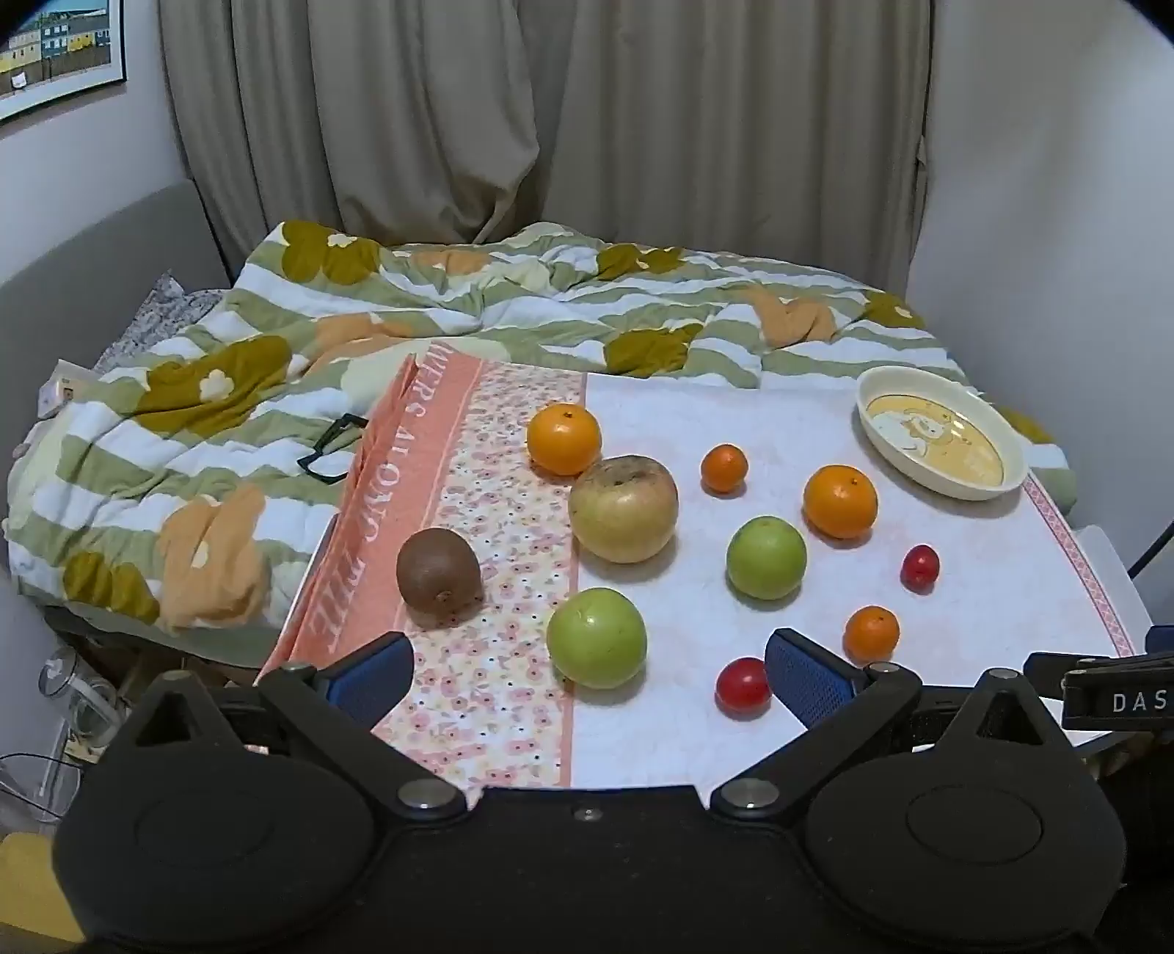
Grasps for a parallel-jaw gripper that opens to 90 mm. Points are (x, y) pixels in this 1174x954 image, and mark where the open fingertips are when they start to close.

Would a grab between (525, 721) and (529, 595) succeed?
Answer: No

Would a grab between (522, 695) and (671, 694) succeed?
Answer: No

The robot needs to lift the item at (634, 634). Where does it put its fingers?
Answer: [[531, 647], [663, 651]]

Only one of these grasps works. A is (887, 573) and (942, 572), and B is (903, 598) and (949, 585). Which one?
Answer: A

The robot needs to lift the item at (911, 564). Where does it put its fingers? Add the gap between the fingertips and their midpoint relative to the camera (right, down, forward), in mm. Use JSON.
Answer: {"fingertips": [[892, 556], [942, 592]], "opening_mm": 50, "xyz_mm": [246, 47, 357]}

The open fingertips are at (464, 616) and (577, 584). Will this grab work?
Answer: No

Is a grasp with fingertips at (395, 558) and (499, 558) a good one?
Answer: Yes

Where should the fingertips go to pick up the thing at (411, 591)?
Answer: [[389, 601], [495, 568]]

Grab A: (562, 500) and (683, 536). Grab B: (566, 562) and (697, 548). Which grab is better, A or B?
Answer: A

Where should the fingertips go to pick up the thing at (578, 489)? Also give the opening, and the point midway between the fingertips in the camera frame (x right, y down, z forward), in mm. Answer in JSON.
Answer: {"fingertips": [[555, 510], [690, 520]], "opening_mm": 90, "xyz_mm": [22, 2, 364]}

